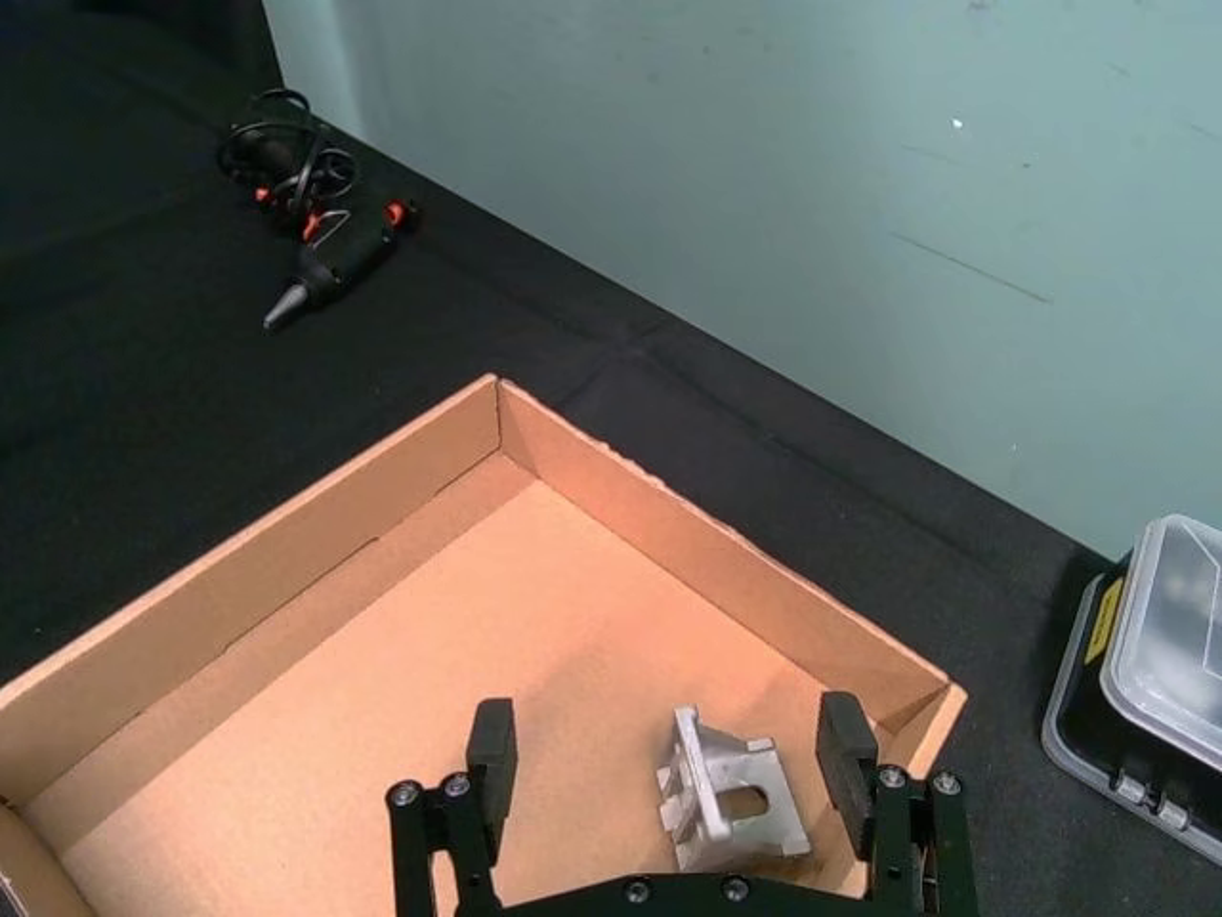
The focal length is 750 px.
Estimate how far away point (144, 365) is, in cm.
33.9
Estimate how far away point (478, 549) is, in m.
0.288
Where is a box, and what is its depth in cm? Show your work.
Pixel: (205, 753)
Opposite edges: (38, 664), (874, 625)
Apparent size = √((874 − 38)² + (664 − 625)²) = 837 px
True size ≈ 24.2 cm
Depth = focal length × true size / apparent size = 750 × 24.2 / 837 = 21.7 cm
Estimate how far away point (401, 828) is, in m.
0.128
